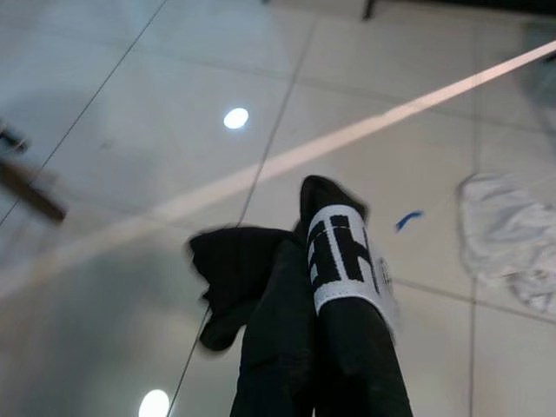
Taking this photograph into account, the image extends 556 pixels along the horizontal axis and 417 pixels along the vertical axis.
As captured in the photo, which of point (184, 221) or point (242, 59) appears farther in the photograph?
point (242, 59)

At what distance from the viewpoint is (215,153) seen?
0.95m

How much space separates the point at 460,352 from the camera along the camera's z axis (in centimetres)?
74.1

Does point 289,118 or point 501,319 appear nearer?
point 501,319

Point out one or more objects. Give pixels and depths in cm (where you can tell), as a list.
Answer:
- white cloth (509, 235): 84.3 cm
- black garment (251, 268)

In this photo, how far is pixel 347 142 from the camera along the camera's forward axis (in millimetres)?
981

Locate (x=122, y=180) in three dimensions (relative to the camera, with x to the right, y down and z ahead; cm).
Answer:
(-41.5, -7.1, 90.9)

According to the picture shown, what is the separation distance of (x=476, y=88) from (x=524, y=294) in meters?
0.63

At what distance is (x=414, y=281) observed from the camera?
2.666 feet

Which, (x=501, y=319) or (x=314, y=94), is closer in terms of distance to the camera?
(x=501, y=319)

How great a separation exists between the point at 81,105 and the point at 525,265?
4.091 ft

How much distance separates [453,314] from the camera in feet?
2.56

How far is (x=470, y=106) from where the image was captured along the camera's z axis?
3.422 ft

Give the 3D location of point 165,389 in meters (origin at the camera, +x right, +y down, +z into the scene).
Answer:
(-0.235, 0.366, 0.702)

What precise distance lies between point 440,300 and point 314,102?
2.098 feet

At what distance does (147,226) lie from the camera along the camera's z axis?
85.6 cm

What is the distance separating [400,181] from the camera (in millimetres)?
932

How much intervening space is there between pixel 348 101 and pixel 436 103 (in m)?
0.27
